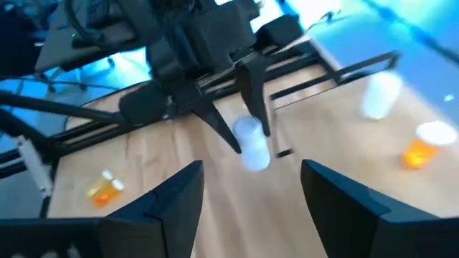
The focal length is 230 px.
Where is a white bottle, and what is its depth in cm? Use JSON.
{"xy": [247, 127], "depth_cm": 23.9}
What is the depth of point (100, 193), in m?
0.501
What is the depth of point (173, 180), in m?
0.082
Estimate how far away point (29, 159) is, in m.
0.530
